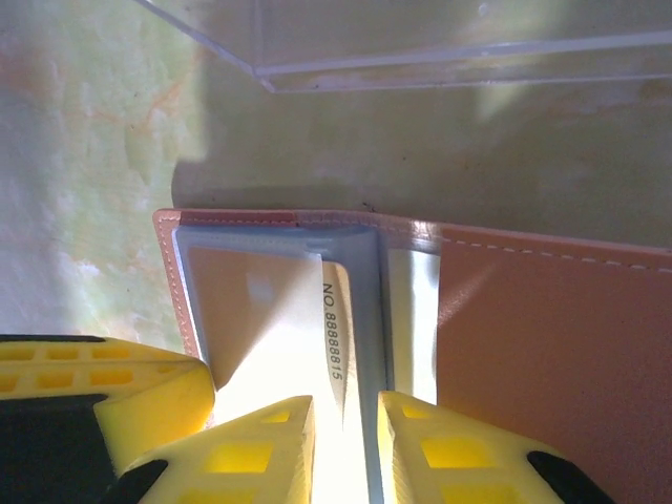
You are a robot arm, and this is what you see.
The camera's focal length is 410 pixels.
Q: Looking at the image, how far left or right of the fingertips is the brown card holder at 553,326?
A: 1.5 inches to the right.
